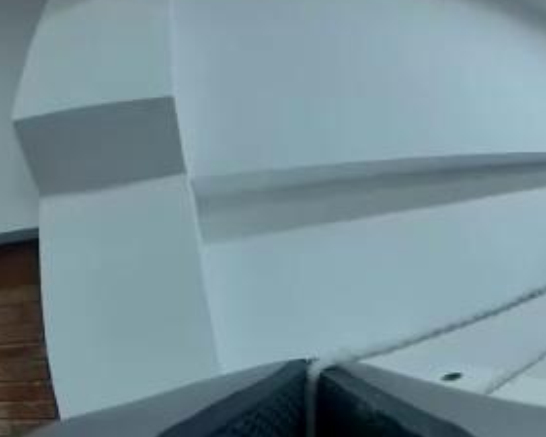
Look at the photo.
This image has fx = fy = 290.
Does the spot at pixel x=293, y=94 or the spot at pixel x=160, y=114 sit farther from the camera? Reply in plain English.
The spot at pixel x=293, y=94, I'd say.
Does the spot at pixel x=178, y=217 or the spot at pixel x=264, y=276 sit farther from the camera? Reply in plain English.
The spot at pixel x=264, y=276, I'd say.
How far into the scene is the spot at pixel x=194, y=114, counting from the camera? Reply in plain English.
It's roughly 35.2 in from the lens.
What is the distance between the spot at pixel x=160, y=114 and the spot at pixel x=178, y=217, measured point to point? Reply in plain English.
The distance is about 10.2 in.
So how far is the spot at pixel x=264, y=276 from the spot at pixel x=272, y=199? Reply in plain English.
It comes to 10.3 in.
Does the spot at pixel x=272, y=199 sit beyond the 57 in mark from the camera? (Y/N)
N.
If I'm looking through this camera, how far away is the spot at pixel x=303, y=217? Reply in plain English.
About 40.0 in.
